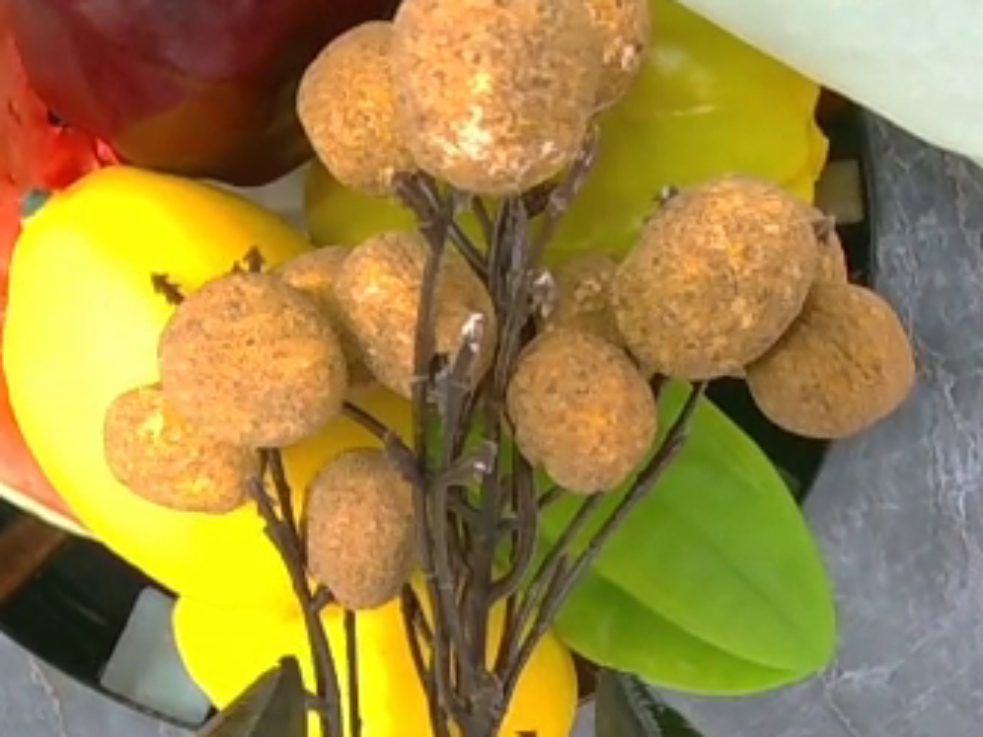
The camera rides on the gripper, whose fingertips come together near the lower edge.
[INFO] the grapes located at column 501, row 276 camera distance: 0.148 m
